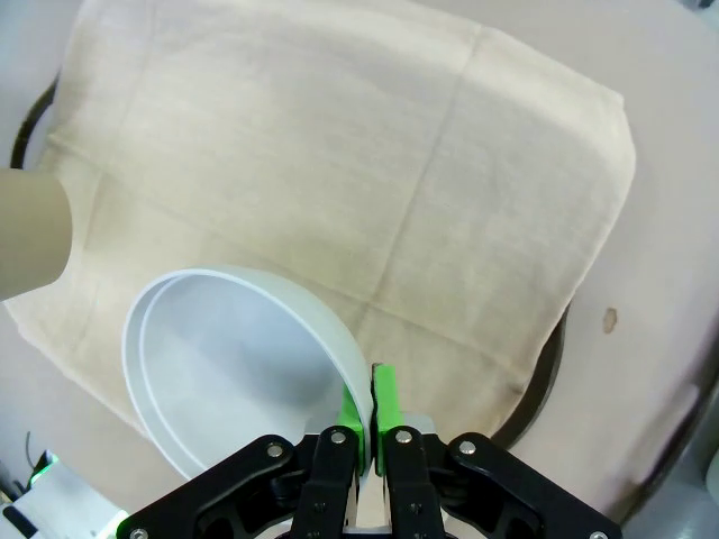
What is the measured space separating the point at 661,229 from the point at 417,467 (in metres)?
0.192

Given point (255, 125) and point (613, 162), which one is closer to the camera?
point (613, 162)

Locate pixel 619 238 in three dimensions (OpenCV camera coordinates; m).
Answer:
(0.147, -0.023, 0.188)

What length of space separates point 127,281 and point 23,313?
158 mm

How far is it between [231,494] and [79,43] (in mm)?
366

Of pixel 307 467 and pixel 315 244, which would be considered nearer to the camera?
pixel 307 467

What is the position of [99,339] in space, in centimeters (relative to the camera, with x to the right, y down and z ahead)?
(-20.3, 4.8, 28.9)

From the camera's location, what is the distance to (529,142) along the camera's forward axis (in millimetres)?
193

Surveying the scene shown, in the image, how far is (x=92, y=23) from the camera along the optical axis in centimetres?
24.6

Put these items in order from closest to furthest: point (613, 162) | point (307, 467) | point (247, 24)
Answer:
point (307, 467)
point (613, 162)
point (247, 24)

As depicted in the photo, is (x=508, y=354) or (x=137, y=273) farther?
(x=137, y=273)

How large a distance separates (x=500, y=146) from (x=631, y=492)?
0.242m

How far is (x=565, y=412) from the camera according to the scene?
0.685 ft

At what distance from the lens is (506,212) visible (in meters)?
0.203

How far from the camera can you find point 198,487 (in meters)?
0.086

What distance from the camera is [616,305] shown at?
0.637 feet

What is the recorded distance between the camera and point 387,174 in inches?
8.68

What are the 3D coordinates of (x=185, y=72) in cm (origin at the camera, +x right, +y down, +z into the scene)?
(-11.3, -14.5, 24.3)

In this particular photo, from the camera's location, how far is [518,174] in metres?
0.199

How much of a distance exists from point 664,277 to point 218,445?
9.83 inches

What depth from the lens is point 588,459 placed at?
20.7cm

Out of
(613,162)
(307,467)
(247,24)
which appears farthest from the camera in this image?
(247,24)

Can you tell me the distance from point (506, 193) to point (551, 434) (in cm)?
14.3
